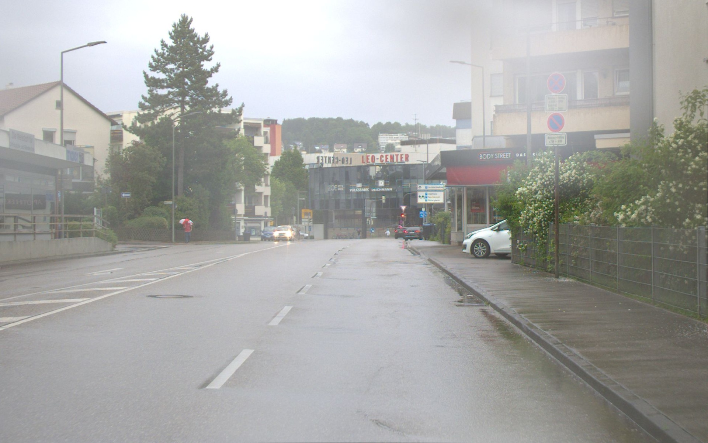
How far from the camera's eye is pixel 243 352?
12983 millimetres

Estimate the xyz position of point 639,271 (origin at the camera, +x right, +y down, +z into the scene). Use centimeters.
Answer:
(445, 84, 1947)

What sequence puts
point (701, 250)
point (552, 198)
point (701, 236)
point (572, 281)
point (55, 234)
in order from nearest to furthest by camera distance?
point (701, 236) < point (701, 250) < point (572, 281) < point (552, 198) < point (55, 234)

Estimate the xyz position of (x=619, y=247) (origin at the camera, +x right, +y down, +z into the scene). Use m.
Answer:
(4.48, 0.50, 21.17)

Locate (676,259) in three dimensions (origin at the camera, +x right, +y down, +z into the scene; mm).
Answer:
(4408, 568, 17162)

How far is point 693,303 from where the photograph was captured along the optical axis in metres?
17.5

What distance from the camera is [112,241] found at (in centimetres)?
5388

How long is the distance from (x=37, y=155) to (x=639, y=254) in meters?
31.3

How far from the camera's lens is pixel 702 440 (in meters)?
7.90

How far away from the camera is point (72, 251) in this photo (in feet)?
153

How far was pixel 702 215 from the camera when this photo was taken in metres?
17.7

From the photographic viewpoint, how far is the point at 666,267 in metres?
17.6

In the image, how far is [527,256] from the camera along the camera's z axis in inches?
1342

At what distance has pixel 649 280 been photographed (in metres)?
18.7

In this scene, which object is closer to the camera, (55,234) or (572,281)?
(572,281)

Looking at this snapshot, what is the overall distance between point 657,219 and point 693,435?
29.9 ft

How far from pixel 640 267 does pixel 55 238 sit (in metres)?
29.1

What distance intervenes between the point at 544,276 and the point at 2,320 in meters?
13.5

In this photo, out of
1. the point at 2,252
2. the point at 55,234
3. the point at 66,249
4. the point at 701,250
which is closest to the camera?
the point at 701,250

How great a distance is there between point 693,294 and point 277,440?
9.24 meters

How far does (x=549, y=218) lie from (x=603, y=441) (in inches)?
784

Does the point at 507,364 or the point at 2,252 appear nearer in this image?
the point at 507,364

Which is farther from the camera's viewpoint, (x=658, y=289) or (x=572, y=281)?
(x=572, y=281)
